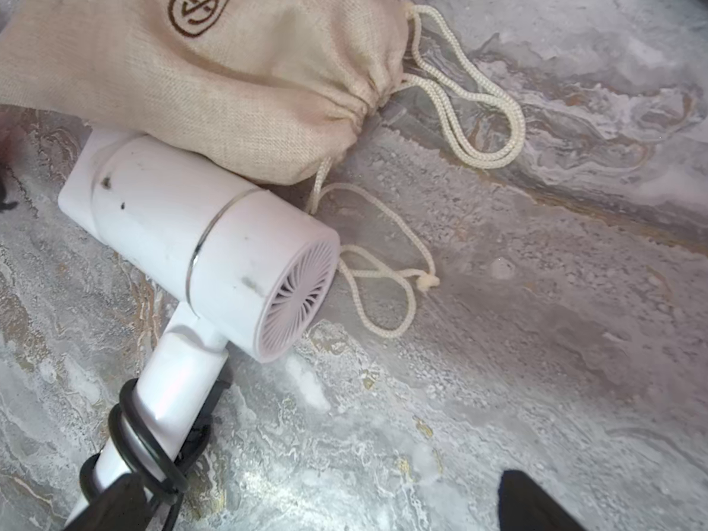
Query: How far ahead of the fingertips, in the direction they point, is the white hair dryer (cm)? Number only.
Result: 8.6
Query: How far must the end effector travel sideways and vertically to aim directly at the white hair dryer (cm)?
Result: left 3.3; up 2.0
